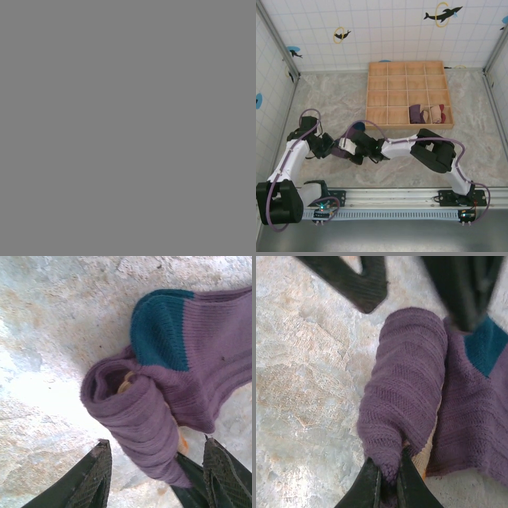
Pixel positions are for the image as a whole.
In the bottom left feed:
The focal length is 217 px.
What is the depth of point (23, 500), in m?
0.15
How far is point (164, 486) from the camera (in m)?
0.20
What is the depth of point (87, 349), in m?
0.13
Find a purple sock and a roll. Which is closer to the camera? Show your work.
Purple sock: at (239, 347), depth: about 16.4 cm
Roll: at (141, 419), depth: about 11.6 cm
Comparison: 11.6 < 16.4
Answer: roll
